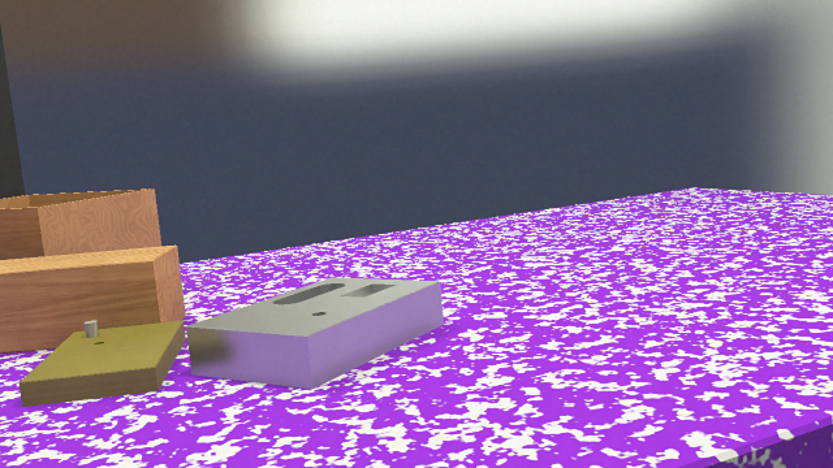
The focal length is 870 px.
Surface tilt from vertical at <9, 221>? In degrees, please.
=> 0
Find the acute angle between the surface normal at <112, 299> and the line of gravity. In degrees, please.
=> 90
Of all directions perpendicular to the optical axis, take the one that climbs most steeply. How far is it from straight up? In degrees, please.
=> 8
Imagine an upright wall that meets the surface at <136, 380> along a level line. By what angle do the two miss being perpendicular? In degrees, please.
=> 90
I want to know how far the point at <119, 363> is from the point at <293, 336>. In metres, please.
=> 0.10
